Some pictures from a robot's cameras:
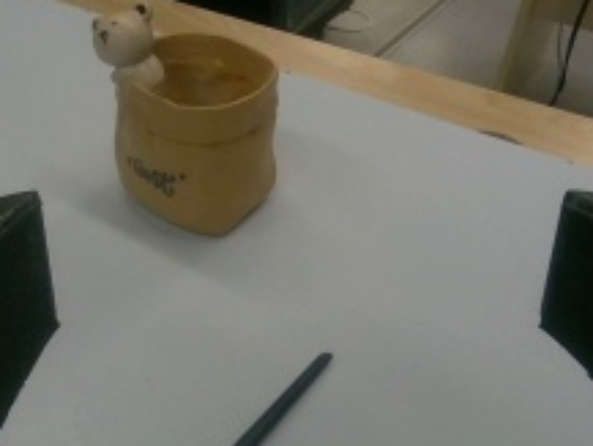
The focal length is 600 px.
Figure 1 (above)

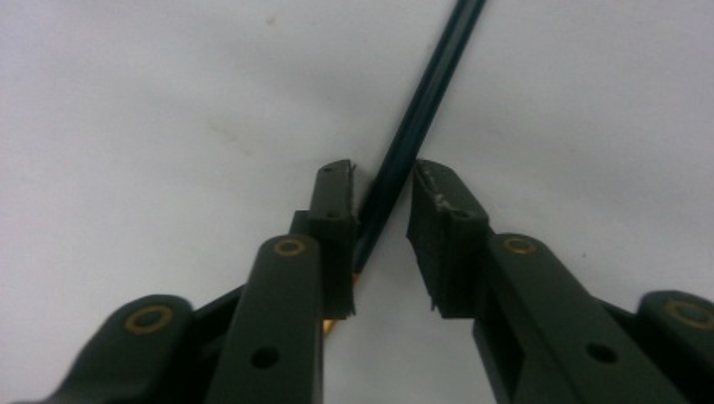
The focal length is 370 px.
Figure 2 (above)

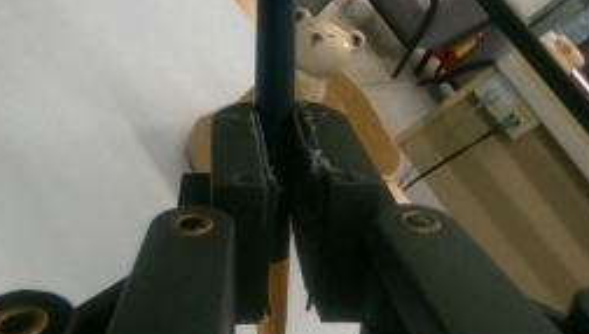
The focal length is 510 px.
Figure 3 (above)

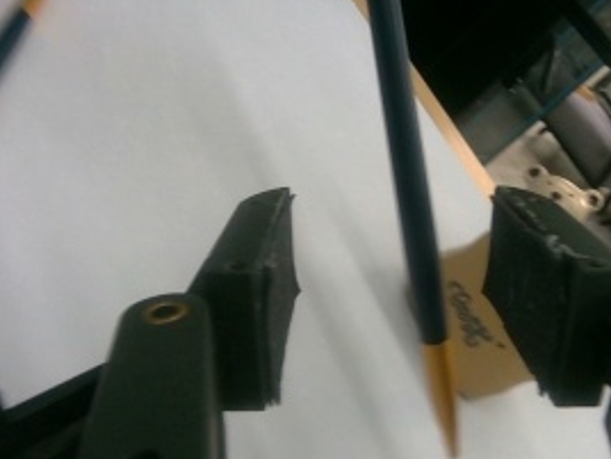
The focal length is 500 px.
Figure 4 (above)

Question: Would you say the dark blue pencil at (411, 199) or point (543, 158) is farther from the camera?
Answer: point (543, 158)

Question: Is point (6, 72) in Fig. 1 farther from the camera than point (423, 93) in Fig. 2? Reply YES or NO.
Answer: YES

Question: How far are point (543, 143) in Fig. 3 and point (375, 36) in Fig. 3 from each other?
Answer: 242.1 cm

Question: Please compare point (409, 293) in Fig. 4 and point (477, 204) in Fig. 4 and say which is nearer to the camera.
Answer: point (409, 293) in Fig. 4

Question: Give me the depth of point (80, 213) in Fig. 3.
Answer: 19.6 cm

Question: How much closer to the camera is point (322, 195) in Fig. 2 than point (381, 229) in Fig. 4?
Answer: 20.9 cm

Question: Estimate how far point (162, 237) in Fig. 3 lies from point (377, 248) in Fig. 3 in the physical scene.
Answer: 3.1 cm

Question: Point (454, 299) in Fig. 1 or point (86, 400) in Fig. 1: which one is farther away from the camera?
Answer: point (454, 299) in Fig. 1

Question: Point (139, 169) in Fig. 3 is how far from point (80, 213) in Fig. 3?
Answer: 4.4 cm

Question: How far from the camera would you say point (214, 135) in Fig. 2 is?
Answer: 10.7 cm

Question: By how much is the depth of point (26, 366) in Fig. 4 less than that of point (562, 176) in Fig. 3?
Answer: 127.8 cm

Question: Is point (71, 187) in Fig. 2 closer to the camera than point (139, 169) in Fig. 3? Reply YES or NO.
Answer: YES

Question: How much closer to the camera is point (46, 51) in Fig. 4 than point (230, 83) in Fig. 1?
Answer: 9.2 cm

